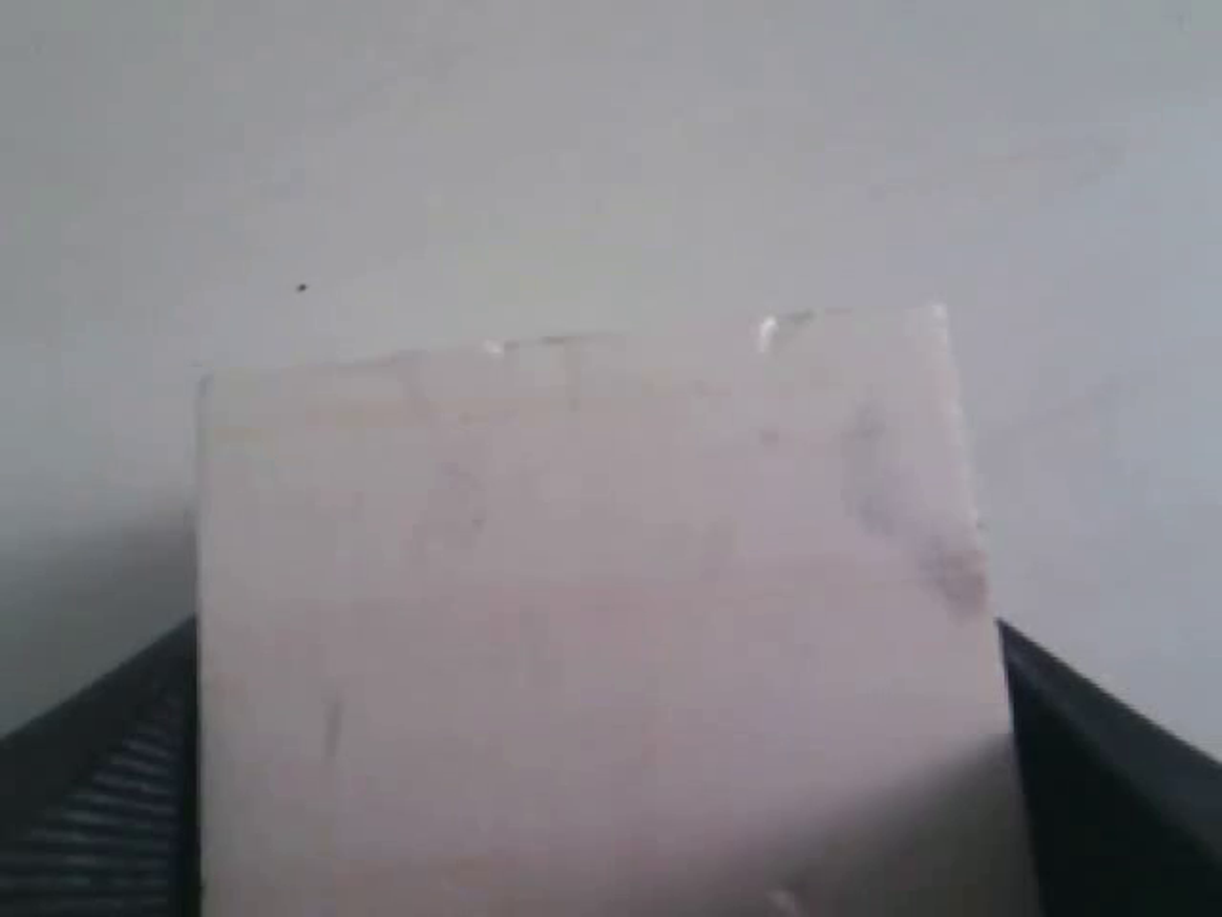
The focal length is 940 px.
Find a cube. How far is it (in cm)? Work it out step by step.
Location: (594, 612)
Edges: (198, 618), (991, 611)
Apparent span = √((991 - 198)² + (618 - 611)²) = 793 px
Physical span ≈ 6.8 cm
Distance from the camera = focal length · physical span / apparent span = 940 · 6.8 / 793 = 8.1 cm
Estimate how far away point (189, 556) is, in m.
0.172
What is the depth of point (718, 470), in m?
0.083
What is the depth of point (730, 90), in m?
0.189
